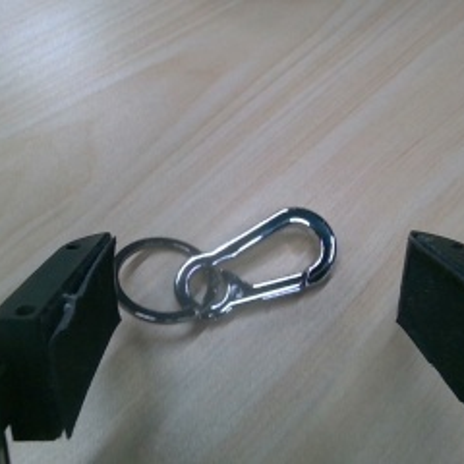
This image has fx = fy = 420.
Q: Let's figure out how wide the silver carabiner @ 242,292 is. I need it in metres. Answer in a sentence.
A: The width across the silver carabiner @ 242,292 works out to 0.022 m.
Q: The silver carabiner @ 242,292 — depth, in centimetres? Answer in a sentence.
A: The range from the camera to the silver carabiner @ 242,292 is 12.4 cm.
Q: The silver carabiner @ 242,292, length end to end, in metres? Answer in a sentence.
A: Based on the photo, the length of the silver carabiner @ 242,292 is estimated at 0.051 m.
